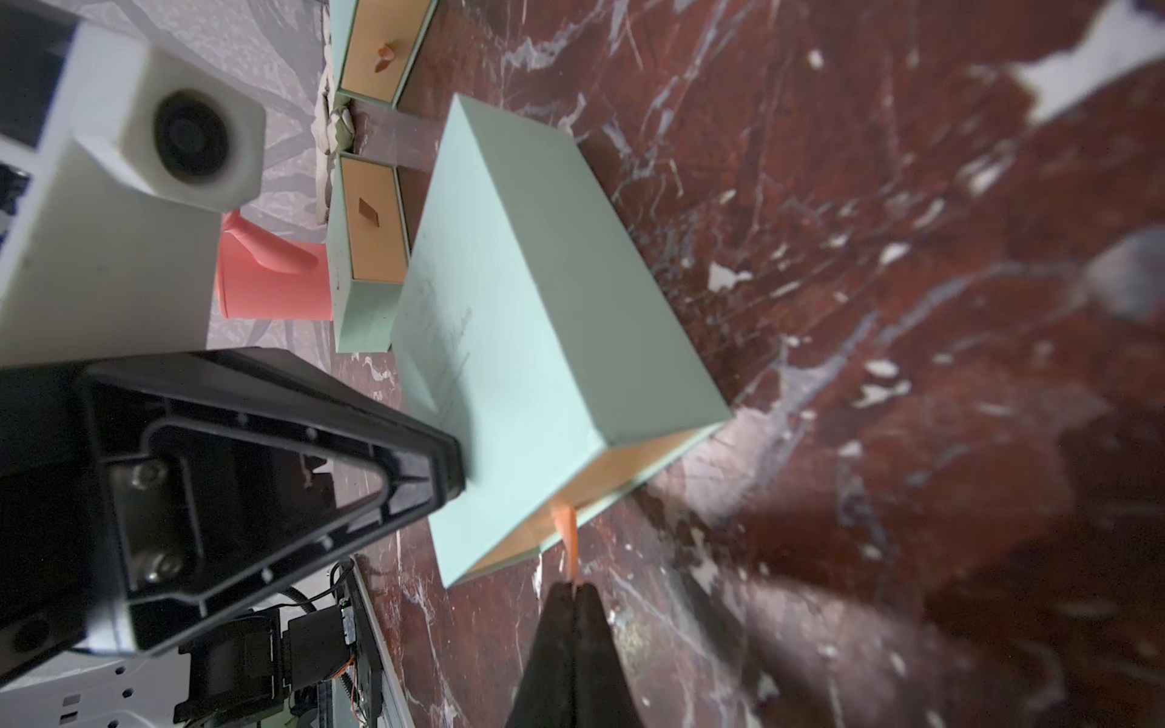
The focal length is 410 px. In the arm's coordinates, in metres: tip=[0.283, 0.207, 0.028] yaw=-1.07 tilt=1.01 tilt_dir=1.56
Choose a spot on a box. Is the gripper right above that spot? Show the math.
Box: pixel (366, 236)
Going straight down, the gripper lands at: (637, 572)
Gap right in the picture ≈ -0.200 m
Gap up in the picture ≈ 0.118 m
Picture right, in the arm's axes = (cos(yaw), sin(yaw)) = (cos(-1.07), sin(-1.07)) = (0.480, -0.877)
Picture up, in the arm's axes = (-sin(yaw), cos(yaw)) = (0.877, 0.480)
Move = gap right · picture right + gap up · picture up = -0.200 · (0.480, -0.877) + 0.118 · (0.877, 0.480) = (0.007, 0.232) m
Target = tip + move = (0.283, 0.207) + (0.007, 0.232) = (0.290, 0.439) m
Length of the move = √(0.007² + 0.232²) = 0.232 m
Lined up (within 0.02 m)? 0.232 ≥ 0.02, so no
